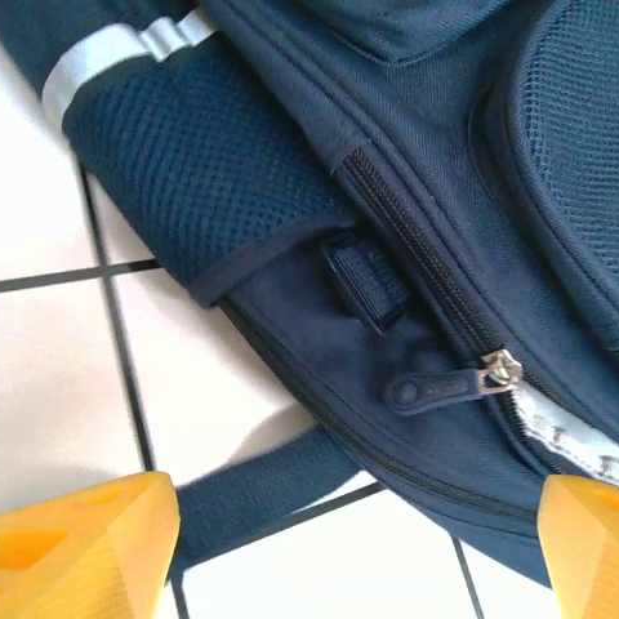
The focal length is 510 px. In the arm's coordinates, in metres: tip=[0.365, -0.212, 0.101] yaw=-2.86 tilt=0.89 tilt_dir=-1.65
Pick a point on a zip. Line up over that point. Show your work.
Zip: at (413, 252)
Where the gripper would land: (254, 497)
Error right in the image ≈ 0.024 m
Error up in the image ≈ 0.063 m
Image right, in the arm's axes = (cos(yaw), sin(yaw)) = (cos(-2.86), sin(-2.86)) = (-0.961, -0.278)
Image up, in the arm's axes = (-sin(yaw), cos(yaw)) = (0.278, -0.961)
Move = error right * image right + error up * image up = 0.024 * (-0.961, -0.278) + 0.063 * (0.278, -0.961) = (-0.006, -0.067) m
Goal = tip + move = (0.365, -0.212) + (-0.006, -0.067) = (0.359, -0.279) m
Length of the move = sqrt((-0.006)^2 + (-0.067)^2) = 0.067 m
Lined up before the move (within 0.02 m)? 0.067 >= 0.02, so no
